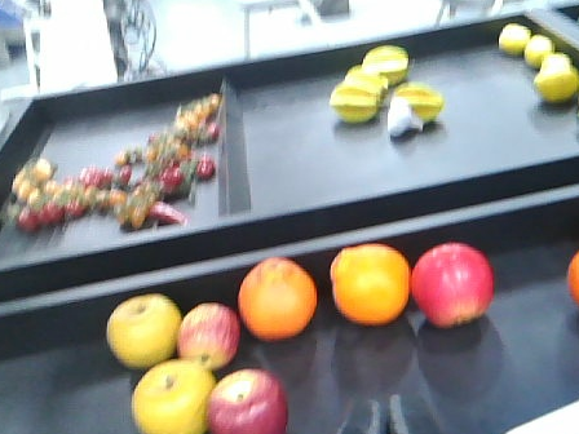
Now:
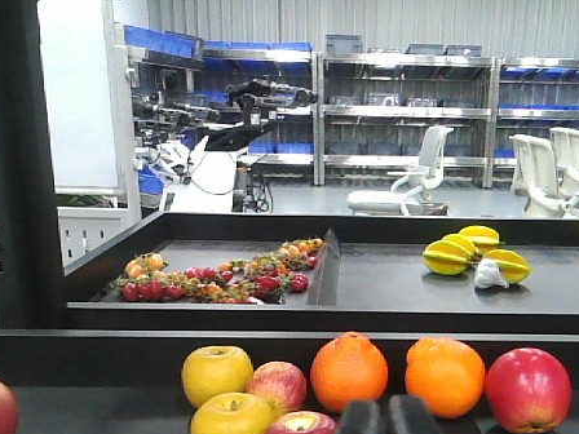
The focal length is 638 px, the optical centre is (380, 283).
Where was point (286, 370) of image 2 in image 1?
[214, 316]
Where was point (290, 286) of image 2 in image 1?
[196, 175]
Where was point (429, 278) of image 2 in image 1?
[341, 130]
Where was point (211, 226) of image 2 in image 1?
[92, 103]
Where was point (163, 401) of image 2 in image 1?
[97, 361]
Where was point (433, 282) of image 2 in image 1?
[345, 135]
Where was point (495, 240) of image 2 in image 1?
[404, 64]
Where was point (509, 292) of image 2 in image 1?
[425, 134]
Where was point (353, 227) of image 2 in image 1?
[249, 73]
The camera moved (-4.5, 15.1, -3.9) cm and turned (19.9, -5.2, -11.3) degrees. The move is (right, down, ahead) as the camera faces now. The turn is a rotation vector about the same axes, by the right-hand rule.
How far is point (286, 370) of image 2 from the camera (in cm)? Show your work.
Match in image 1: (214, 316)
Lens distortion: small
With the camera's turn undone = (214, 316) rotated by (-19.9, 5.2, 11.3) degrees = (239, 517)
Disparity in y = 517 - 370 = 147 px
Pixels from centre = 517 - 283 = 234 px
Depth = (focal length × move down - pixels from centre × move ahead) / disparity = (638 × 15.1 - 234 × (-3.9)) / 147 = (9633.8 - (-912.6)) / 147 = 10546.4 / 147 = 71.7 cm
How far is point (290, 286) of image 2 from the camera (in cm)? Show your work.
Match in image 1: (196, 175)
Lens distortion: small
With the camera's turn undone = (196, 175) rotated by (-19.9, 5.2, 11.3) degrees = (261, 370)
Disparity in y = 370 - 286 = 84 px
Pixels from centre = 370 - 283 = 87 px
Depth = (focal length × move down - pixels from centre × move ahead) / disparity = (638 × 15.1 - 87 × (-3.9)) / 84 = (9633.8 - (-339.3)) / 84 = 9973.1 / 84 = 118.7 cm
